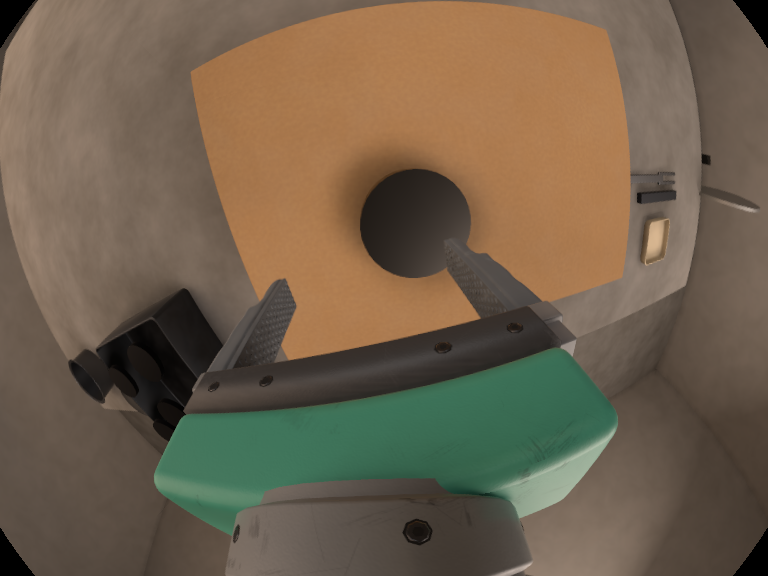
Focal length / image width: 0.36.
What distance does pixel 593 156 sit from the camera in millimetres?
239

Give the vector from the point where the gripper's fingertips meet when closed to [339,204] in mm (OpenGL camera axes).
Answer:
(-32, 72, -71)

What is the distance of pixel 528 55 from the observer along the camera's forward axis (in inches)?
7.41

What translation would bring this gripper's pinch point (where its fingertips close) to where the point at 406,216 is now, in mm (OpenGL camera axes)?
(32, 55, -53)

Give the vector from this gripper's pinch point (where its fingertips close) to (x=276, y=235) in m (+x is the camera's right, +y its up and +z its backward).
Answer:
(-0.099, 0.045, -0.079)

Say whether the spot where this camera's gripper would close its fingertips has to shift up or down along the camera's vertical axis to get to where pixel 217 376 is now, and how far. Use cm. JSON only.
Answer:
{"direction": "down", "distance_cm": 3.9}

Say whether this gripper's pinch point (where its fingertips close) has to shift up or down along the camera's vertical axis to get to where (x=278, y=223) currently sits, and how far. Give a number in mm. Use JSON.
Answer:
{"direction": "up", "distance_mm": 57}

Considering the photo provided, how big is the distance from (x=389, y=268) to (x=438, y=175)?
98 mm

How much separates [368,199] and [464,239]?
0.321ft

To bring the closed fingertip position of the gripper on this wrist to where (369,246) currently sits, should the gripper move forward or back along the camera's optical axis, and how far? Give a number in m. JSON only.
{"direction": "forward", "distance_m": 0.063}

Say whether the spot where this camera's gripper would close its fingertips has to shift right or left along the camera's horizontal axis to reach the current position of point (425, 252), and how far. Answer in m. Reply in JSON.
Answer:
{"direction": "right", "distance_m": 0.051}

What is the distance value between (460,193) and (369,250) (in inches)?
3.90

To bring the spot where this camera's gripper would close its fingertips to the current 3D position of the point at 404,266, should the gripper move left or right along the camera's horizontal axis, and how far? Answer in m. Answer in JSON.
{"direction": "right", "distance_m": 0.031}

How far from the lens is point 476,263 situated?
13.3 cm

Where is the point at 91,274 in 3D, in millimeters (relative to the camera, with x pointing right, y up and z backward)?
(-817, 38, -444)

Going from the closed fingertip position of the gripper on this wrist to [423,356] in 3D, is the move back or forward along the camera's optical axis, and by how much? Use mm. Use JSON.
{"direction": "back", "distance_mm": 118}

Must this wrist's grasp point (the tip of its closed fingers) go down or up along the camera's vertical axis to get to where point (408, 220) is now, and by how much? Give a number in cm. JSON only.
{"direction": "up", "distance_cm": 5.1}

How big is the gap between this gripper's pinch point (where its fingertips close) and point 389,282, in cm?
11.2

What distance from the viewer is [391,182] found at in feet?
0.734

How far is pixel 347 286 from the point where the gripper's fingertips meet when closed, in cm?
11.3
